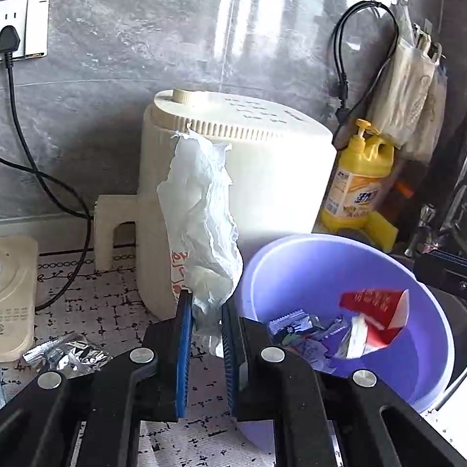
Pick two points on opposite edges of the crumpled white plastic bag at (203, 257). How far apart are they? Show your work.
Real size ≈ 8.3 cm
Edges: (189, 132), (212, 337)
Size in pixels = √((212 − 189)² + (337 − 132)²) = 206 px
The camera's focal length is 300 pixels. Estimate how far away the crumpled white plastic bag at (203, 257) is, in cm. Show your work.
Distance = focal length × real size / size in pixels = 300 × 8.3 / 206 = 12.1 cm
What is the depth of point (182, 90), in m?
0.286
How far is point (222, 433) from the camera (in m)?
0.252
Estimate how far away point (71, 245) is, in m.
0.459
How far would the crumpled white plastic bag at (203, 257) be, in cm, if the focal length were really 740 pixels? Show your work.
Distance = focal length × real size / size in pixels = 740 × 8.3 / 206 = 29.8 cm
